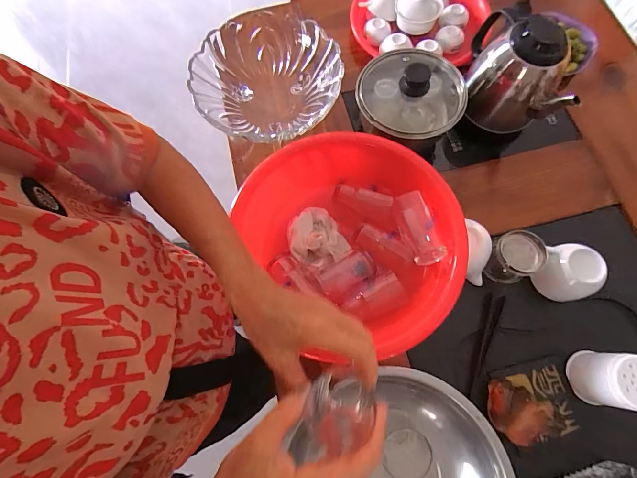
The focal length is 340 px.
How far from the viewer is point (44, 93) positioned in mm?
247

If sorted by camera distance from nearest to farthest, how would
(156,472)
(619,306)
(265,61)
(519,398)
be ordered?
(156,472) < (519,398) < (619,306) < (265,61)

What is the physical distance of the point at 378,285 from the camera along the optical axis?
1.519 feet

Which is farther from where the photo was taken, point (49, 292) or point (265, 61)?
point (265, 61)

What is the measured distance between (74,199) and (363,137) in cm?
35.3

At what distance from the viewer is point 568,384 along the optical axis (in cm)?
46.9

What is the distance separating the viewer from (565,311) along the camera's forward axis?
0.494m

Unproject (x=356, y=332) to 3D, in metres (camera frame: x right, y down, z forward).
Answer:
(0.032, 0.078, 0.282)

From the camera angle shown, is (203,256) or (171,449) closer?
(203,256)

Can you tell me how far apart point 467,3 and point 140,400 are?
32.23 inches

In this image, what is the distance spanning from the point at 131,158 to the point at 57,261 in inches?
4.52

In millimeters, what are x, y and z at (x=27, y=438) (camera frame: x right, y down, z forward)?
(-166, 113, 193)

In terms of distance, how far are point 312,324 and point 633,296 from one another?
20.21 inches

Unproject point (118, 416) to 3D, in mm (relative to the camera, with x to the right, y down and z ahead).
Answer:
(-148, 132, 252)

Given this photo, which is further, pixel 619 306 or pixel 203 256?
pixel 619 306

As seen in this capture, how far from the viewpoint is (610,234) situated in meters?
0.522

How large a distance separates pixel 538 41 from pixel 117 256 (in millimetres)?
578

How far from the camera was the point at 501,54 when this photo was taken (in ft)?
1.660

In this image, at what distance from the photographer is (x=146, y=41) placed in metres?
1.713

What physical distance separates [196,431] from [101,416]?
0.596 feet

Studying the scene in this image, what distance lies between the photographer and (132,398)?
0.861 feet

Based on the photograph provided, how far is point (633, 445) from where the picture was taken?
0.461 meters

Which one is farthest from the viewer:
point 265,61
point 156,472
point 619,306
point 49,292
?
point 265,61
